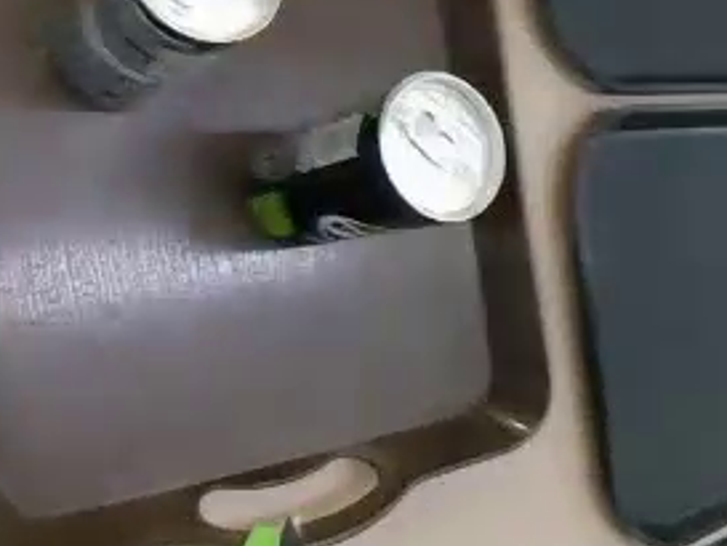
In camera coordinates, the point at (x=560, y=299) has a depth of 50.8 centimeters.
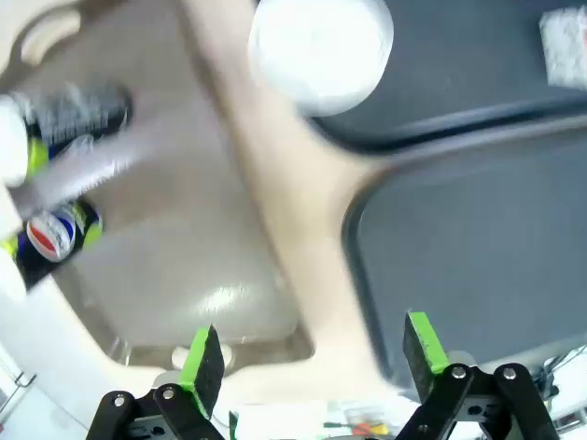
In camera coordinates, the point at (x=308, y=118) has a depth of 23.3 centimeters.
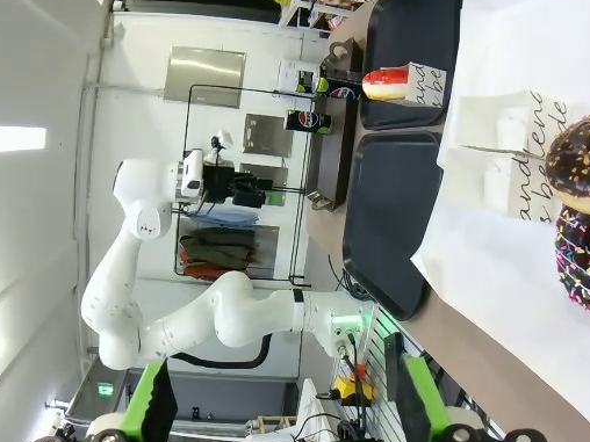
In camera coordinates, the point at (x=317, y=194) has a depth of 110.1 centimeters.
